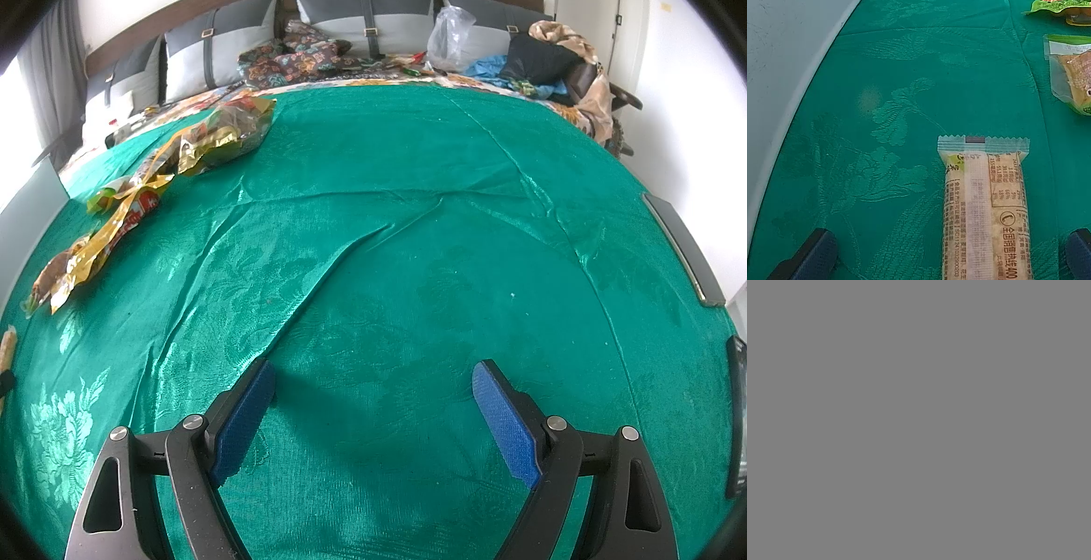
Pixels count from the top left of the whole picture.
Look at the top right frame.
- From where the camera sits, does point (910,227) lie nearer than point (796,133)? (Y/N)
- Y
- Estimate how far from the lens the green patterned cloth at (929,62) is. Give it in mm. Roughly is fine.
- Maybe 191 mm.
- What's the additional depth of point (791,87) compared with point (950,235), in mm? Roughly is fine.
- By about 69 mm.
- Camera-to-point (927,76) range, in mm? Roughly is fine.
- Point (927,76) sits about 181 mm away.
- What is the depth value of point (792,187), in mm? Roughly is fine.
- It's roughly 136 mm from the lens.
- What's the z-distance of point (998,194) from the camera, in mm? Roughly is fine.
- About 106 mm.
